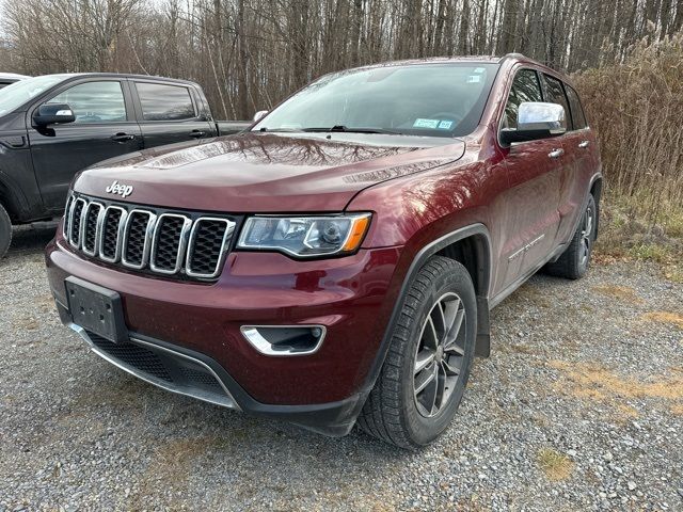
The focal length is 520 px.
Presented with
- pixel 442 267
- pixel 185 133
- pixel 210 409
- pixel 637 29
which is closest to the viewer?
pixel 442 267

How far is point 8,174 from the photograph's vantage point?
4648 mm

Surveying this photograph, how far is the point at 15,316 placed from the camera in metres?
3.64

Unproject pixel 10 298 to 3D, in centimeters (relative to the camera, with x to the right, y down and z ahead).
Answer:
(-252, 32, 396)

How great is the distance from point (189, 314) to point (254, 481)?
786mm

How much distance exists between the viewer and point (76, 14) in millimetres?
25188

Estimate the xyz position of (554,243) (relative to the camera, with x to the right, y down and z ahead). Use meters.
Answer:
(1.54, -0.09, 3.76)

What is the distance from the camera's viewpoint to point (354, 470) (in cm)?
216

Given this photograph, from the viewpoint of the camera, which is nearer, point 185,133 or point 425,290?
point 425,290

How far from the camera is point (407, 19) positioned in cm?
1364

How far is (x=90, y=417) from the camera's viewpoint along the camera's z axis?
2459mm

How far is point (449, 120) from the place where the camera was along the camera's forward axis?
109 inches

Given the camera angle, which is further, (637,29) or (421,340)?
(637,29)

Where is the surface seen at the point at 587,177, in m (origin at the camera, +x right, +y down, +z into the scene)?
(2.05, -0.65, 4.33)

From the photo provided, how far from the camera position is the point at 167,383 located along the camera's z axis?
2041mm

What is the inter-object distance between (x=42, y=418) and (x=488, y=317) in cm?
220

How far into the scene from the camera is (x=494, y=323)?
3.67 meters

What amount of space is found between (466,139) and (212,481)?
6.31 ft

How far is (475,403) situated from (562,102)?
8.90 feet

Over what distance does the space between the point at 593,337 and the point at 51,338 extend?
3.55 metres

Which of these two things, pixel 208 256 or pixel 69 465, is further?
pixel 69 465

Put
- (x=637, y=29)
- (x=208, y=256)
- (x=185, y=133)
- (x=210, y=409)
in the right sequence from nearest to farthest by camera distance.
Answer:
1. (x=208, y=256)
2. (x=210, y=409)
3. (x=185, y=133)
4. (x=637, y=29)

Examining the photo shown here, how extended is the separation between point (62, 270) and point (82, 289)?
0.87ft
